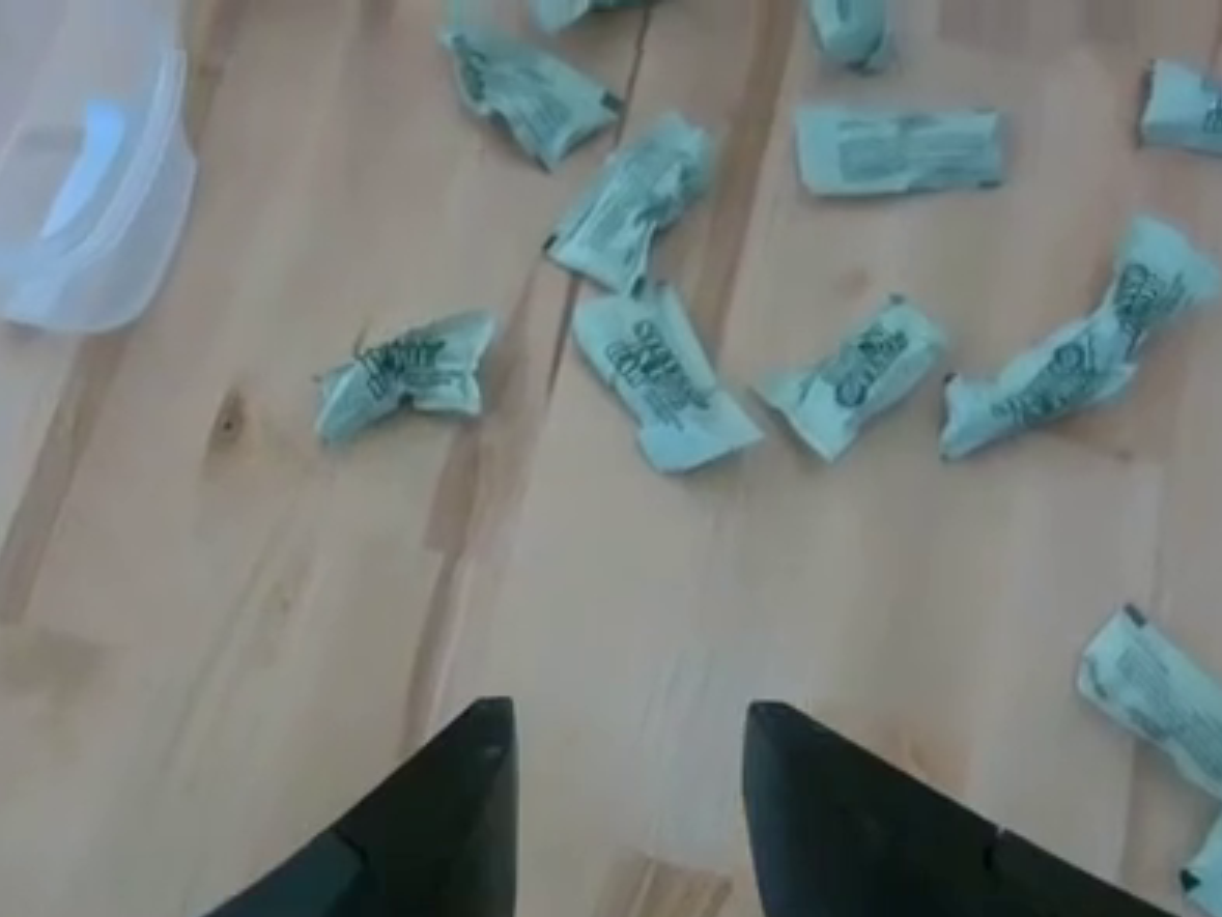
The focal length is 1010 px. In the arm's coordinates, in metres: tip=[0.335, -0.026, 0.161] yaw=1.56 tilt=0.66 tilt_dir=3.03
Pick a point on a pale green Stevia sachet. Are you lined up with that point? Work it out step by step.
Pale green Stevia sachet: at (834, 393)
Spot straight below the gripper: (542, 829)
Gap right in the image ≈ 0.079 m
Gap up in the image ≈ 0.113 m
Image right, in the arm's axes = (cos(yaw), sin(yaw)) = (cos(1.56), sin(1.56)) = (0.011, 1.000)
Image up, in the arm's axes = (-sin(yaw), cos(yaw)) = (-1.000, 0.011)
Move = gap right × image right + gap up × image up = 0.079 × (0.011, 1.000) + 0.113 × (-1.000, 0.011) = (-0.112, 0.080) m
New position = tip + move = (0.335, -0.026) + (-0.112, 0.080) = (0.223, 0.054) m
Length of the move = √((-0.112)² + 0.080²) = 0.138 m
Lined up (within 0.02 m)? 0.138 ≥ 0.02, so no
